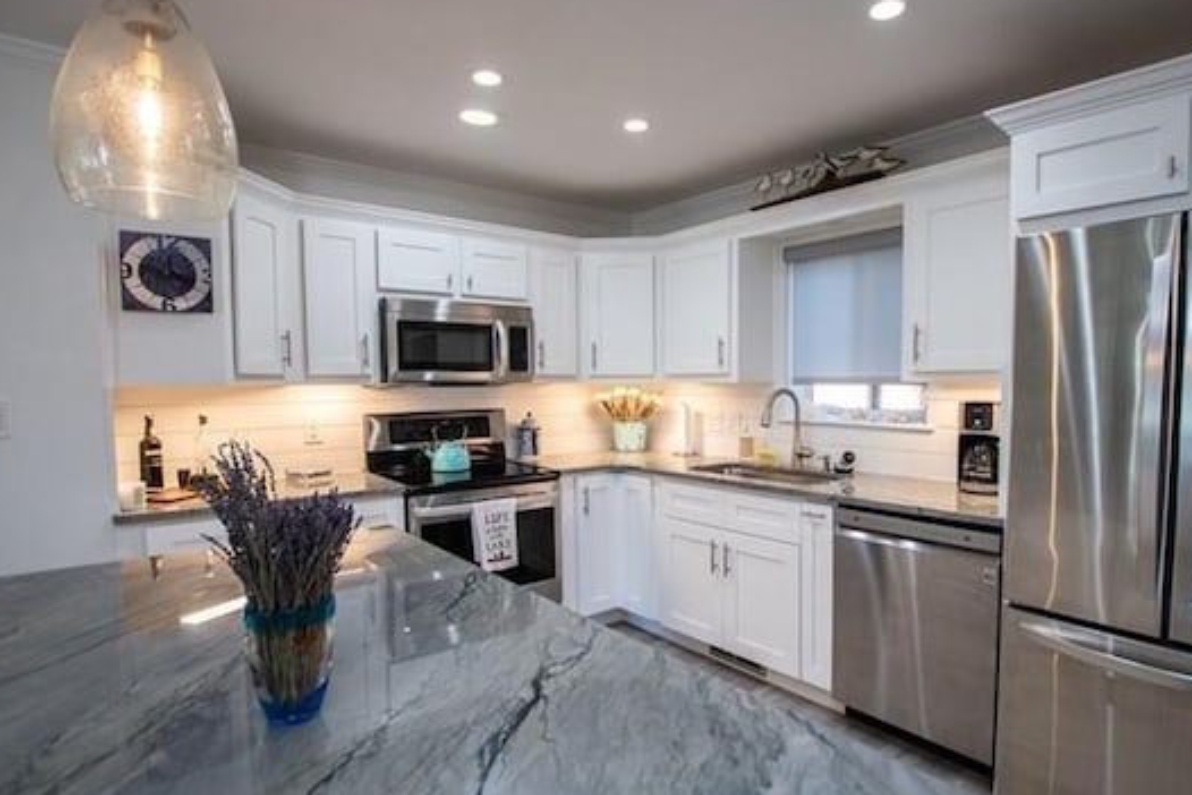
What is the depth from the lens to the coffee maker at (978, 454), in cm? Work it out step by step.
Edges: (980, 401), (978, 494)
True size across the view ≈ 37.2 cm
Size in the image = √((980 - 978)² + (494 - 401)²) = 93 px
Focal length ≈ 670 px
Distance from the camera = focal length × true size / size in the image = 670 × 37.2 / 93 = 268.0 cm
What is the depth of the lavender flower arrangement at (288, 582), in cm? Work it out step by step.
Edges: (226, 441), (315, 715)
True size across the view ≈ 40.1 cm
Size in the image = √((315 - 226)² + (715 - 441)²) = 288 px
Distance from the camera = focal length × true size / size in the image = 670 × 40.1 / 288 = 93.3 cm
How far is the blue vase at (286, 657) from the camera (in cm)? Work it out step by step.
Edges: (290, 609), (290, 726)
True size across the view ≈ 16.2 cm
Size in the image = 726 - 609 = 117 px
Distance from the camera = focal length × true size / size in the image = 670 × 16.2 / 117 = 92.8 cm
